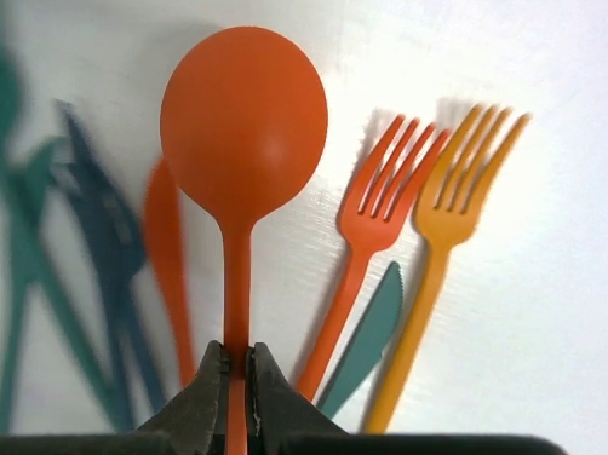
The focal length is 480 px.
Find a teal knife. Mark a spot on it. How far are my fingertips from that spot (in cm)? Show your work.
Where the fingertips would meet: pixel (238, 352), depth ≈ 14.9 cm
Teal knife: pixel (374, 317), depth ≈ 18.4 cm
Ahead = object depth − fingertip depth = 18.4 − 14.9 = 3.5 cm
Right of the fingertips ≈ 5.2 cm
Down from the fingertips ≈ -0.8 cm
Distance = √(ahead² + right² + down²) = √(3.5² + 5.2² + (-0.8)²) = 6.3 cm
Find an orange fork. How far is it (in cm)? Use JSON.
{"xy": [374, 207], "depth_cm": 16.9}
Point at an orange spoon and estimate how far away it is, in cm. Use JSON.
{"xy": [240, 119], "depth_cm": 11.3}
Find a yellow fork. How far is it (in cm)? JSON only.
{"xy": [463, 161], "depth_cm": 16.0}
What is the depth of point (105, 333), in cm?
18.9
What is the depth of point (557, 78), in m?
0.153
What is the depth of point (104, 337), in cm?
19.0
